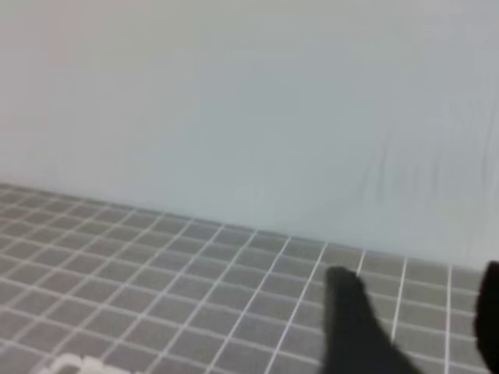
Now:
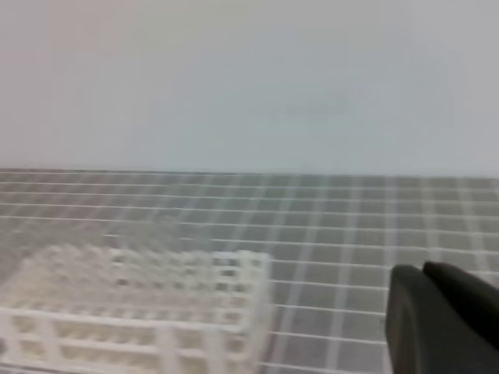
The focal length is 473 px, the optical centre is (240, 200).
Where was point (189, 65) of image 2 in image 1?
[268, 104]
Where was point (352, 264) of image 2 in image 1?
out of view
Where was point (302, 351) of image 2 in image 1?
out of view
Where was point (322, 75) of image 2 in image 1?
[451, 139]
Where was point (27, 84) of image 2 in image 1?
[67, 102]
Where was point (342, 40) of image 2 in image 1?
[491, 96]
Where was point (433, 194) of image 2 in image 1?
out of view
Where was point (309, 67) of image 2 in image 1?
[434, 126]
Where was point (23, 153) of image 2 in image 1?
[51, 181]
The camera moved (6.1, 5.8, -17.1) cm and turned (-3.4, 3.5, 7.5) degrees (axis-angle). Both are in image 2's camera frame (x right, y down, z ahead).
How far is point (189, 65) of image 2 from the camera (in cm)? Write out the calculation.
In image 1: (268, 104)
Lens distortion: small
Corrected for the turn = (268, 104) rotated by (3.4, -3.5, -7.5) degrees = (225, 74)
Disparity in x = 225 - 189 = 36 px
Pixels from centre = 225 - 240 = -15 px
Depth = (focal length × move right - pixels from centre × move ahead) / disparity = (473 × 6.1 - (-15) × (-17.1)) / 36 = (2885.3 - 256.5) / 36 = 2628.8 / 36 = 73.0 cm
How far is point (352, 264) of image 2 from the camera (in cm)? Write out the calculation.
In image 1: out of view, so can't triangulate
Estimated depth ≈ 53.0 cm
